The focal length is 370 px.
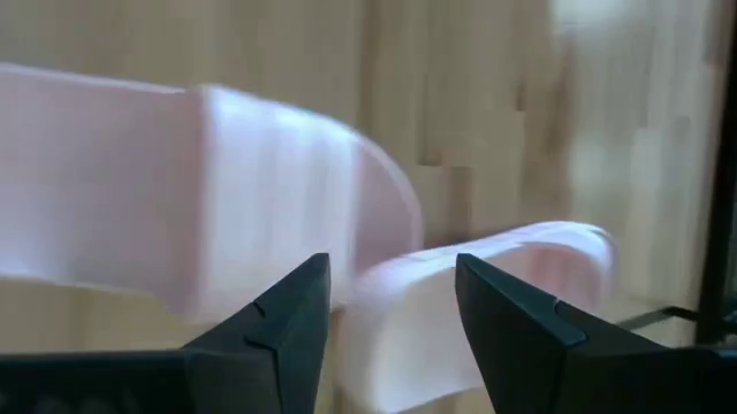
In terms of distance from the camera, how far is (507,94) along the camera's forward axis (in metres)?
0.264

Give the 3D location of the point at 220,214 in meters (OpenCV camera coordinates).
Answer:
(-0.066, 0.003, 0.168)

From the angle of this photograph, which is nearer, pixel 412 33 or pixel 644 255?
pixel 412 33

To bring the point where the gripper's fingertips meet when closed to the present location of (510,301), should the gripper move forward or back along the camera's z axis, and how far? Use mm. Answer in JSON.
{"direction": "back", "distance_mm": 33}

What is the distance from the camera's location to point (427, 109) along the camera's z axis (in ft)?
0.780

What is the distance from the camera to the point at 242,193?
17.1 centimetres

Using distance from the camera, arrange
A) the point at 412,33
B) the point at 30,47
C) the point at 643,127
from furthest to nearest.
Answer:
1. the point at 643,127
2. the point at 412,33
3. the point at 30,47

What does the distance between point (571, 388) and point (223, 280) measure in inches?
5.94

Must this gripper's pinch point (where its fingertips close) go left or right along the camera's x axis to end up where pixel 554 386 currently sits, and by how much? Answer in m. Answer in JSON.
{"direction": "right", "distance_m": 0.021}

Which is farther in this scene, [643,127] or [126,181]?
[643,127]

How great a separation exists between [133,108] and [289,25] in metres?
0.088

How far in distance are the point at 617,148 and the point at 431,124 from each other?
0.193 metres

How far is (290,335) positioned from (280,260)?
123 millimetres

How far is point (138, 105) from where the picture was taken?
6.65 inches

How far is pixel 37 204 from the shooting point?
0.528 ft

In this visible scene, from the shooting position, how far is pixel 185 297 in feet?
0.573

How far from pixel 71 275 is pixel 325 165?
126mm

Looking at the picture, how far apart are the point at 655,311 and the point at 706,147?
17.4 centimetres

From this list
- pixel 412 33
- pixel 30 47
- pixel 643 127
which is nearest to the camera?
pixel 30 47

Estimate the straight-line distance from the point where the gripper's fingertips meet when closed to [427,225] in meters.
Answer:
0.140

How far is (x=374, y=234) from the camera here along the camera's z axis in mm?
216

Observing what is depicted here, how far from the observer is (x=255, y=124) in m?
0.171

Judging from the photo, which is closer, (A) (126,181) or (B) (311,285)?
(B) (311,285)

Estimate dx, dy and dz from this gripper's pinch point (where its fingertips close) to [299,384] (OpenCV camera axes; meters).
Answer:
(-0.023, 0.016, -0.038)

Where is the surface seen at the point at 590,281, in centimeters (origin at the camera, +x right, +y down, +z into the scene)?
(15.1, 5.1, 25.3)

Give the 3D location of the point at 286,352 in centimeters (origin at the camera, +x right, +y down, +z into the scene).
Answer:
(-1.3, 2.4, 6.1)

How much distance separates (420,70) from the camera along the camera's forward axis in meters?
0.233
